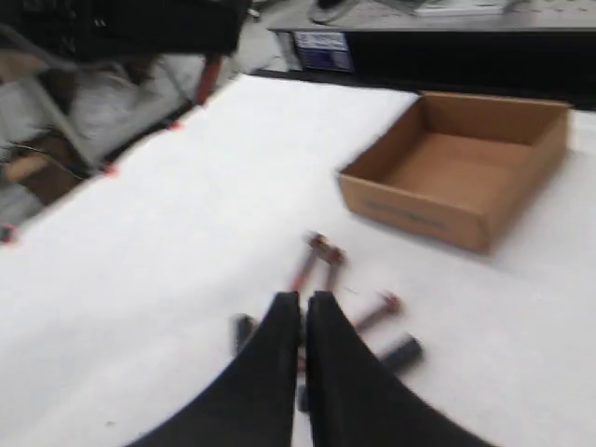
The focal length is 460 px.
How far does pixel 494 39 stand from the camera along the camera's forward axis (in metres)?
0.564

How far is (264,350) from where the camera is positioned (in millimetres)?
86

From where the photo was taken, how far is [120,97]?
2.291 m

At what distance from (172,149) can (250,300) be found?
0.468m

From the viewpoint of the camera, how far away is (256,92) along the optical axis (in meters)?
0.863

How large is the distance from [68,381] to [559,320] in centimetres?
45.5

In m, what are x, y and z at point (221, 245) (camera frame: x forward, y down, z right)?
(0.541, 0.050, -0.096)

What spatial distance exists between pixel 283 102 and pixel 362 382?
2.379 ft

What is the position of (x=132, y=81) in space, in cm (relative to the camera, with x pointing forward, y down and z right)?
(236.1, -62.7, -87.2)

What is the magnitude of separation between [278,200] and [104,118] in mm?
1995

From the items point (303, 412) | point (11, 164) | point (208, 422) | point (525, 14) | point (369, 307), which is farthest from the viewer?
point (11, 164)

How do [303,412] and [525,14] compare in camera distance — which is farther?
[525,14]

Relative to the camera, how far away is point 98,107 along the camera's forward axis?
2239 millimetres

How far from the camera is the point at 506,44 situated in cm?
55.4

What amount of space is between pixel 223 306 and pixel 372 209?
17.7 centimetres

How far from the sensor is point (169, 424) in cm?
6.4

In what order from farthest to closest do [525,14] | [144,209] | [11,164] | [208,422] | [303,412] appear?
[11,164], [144,209], [525,14], [303,412], [208,422]

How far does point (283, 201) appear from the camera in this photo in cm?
55.4

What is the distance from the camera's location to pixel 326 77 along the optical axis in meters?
0.812

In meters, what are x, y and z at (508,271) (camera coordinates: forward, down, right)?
(0.350, 0.052, 0.158)

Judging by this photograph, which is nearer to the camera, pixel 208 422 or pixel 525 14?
pixel 208 422

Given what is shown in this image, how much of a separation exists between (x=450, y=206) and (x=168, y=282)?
0.331 metres

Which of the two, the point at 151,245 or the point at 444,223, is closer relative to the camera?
the point at 444,223
